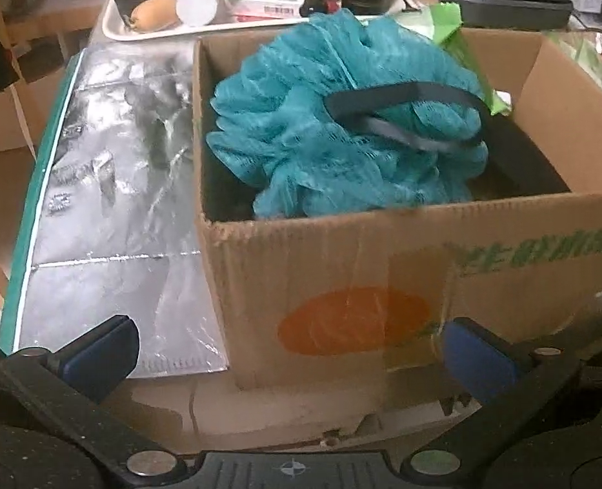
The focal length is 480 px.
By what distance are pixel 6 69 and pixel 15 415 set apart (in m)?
0.774

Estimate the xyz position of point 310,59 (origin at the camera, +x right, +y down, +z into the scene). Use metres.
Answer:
(0.004, -0.076, 0.187)

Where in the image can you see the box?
(426, 297)

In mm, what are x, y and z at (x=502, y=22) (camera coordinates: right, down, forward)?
(283, -303, 571)

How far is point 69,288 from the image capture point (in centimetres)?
35.4

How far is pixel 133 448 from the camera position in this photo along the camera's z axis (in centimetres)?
6.5

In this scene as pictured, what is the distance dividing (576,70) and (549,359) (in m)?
0.277

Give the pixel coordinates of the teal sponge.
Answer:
(342, 117)

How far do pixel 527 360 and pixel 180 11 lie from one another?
58.9 cm

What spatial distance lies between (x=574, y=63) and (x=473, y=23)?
13.49 inches

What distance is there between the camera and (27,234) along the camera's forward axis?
0.384 metres

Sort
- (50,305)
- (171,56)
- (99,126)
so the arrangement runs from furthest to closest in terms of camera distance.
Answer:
1. (171,56)
2. (99,126)
3. (50,305)

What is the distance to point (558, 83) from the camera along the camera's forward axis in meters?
0.300

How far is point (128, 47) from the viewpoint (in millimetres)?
563

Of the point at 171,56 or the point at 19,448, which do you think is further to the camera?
the point at 171,56

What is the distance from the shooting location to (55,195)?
412mm

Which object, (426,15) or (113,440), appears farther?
(426,15)

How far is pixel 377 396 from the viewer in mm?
303

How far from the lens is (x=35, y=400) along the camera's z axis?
7.3 centimetres
